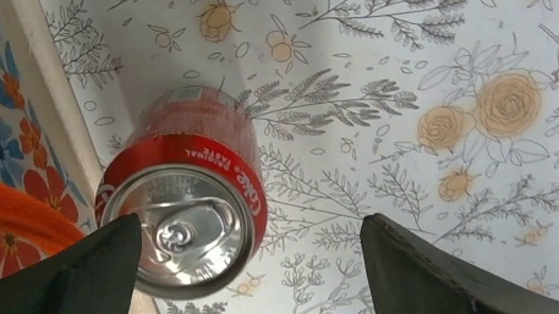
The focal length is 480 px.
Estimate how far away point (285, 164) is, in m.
0.285
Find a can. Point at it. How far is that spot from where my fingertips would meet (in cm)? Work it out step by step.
Where the fingertips would meet: at (251, 226), depth ≈ 14.9 cm
Can: at (185, 172), depth ≈ 16.4 cm
Forward = object depth − fingertip depth = 16.4 − 14.9 = 1.5 cm
Right of the fingertips ≈ -2.3 cm
Down from the fingertips ≈ -1.7 cm
Distance = √(forward² + right² + down²) = √(1.5² + (-2.3)² + (-1.7)²) = 3.2 cm
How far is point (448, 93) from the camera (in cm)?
27.5
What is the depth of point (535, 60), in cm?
27.1
